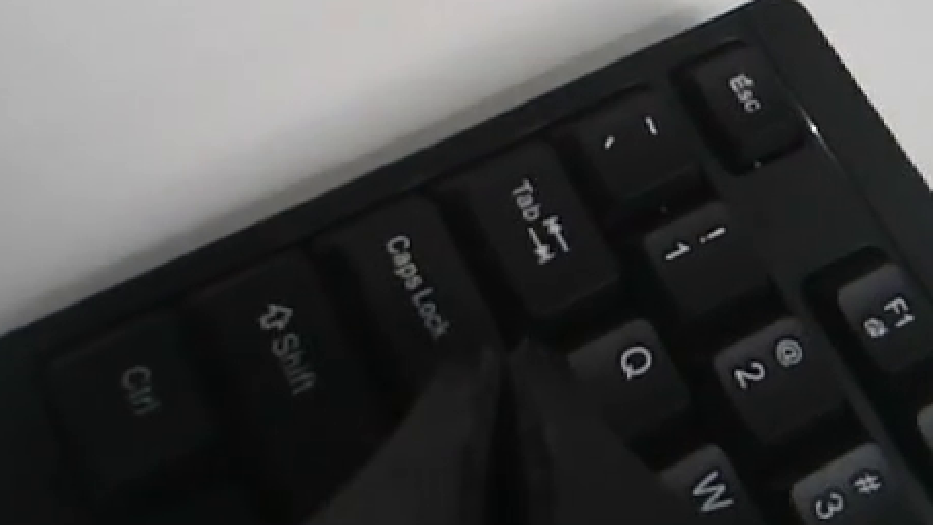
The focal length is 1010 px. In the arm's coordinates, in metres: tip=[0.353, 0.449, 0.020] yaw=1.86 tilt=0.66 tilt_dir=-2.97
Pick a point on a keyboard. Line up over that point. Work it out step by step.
Keyboard: pixel (698, 218)
Going straight down, the gripper lands at: (476, 477)
Offset right in the image ≈ 0.030 m
Offset up in the image ≈ 0.036 m
Image right, in the arm's axes = (cos(yaw), sin(yaw)) = (cos(1.86), sin(1.86)) = (-0.285, 0.958)
Image up, in the arm's axes = (-sin(yaw), cos(yaw)) = (-0.958, -0.285)
Move = offset right * image right + offset up * image up = 0.030 * (-0.285, 0.958) + 0.036 * (-0.958, -0.285) = (-0.043, 0.018) m
Target = tip + move = (0.353, 0.449) + (-0.043, 0.018) = (0.310, 0.467) m
Length of the move = sqrt((-0.043)^2 + 0.018^2) = 0.047 m
Already lined up (within 0.02 m)? 0.047 >= 0.02, so no
